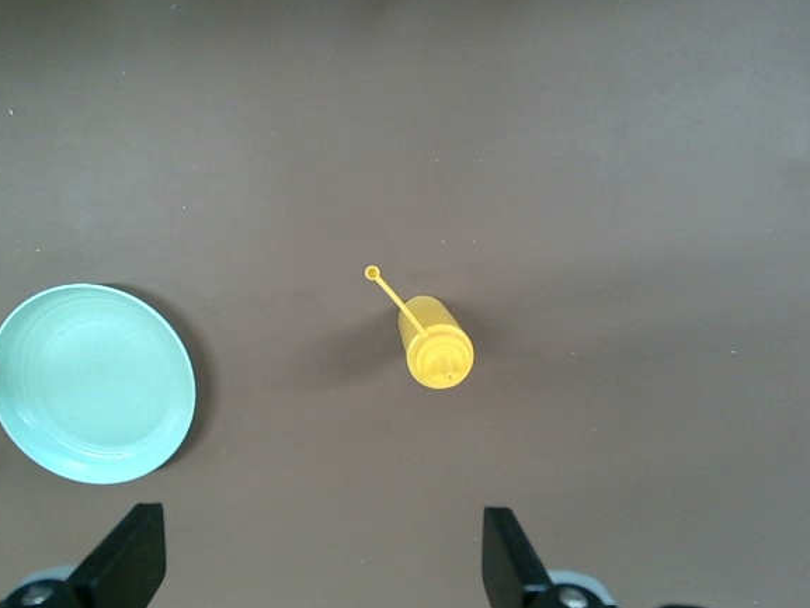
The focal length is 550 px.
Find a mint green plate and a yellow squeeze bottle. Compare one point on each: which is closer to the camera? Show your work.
Mint green plate: at (90, 375), depth ≈ 53.3 cm
Yellow squeeze bottle: at (437, 346), depth ≈ 37.4 cm
Comparison: 37.4 < 53.3
Closer: yellow squeeze bottle
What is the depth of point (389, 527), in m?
0.565
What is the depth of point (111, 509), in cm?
56.6
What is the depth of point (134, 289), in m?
0.521
